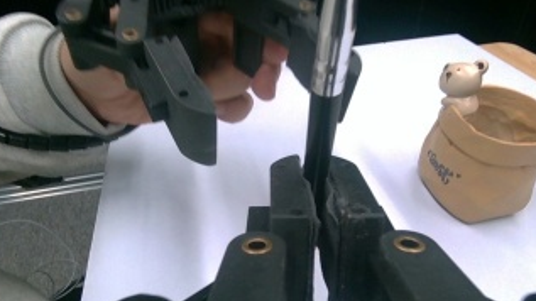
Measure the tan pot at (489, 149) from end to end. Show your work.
True size ≈ 10.1 cm
Opposite edges: (452, 213), (519, 93)
Size in pixels = √((519 - 452)² + (213 - 93)²) = 137 px
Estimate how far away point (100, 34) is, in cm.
13.4
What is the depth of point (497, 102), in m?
0.28
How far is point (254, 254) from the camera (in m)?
0.07
